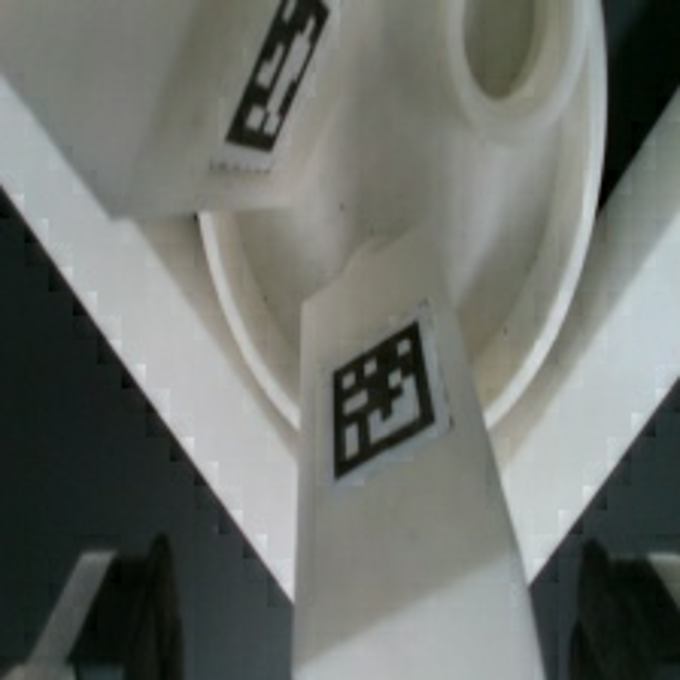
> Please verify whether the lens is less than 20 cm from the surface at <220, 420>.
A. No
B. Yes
B.
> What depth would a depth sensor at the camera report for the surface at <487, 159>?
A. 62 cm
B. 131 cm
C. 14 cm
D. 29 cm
C.
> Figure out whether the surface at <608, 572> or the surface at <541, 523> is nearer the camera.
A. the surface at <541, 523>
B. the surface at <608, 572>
B.
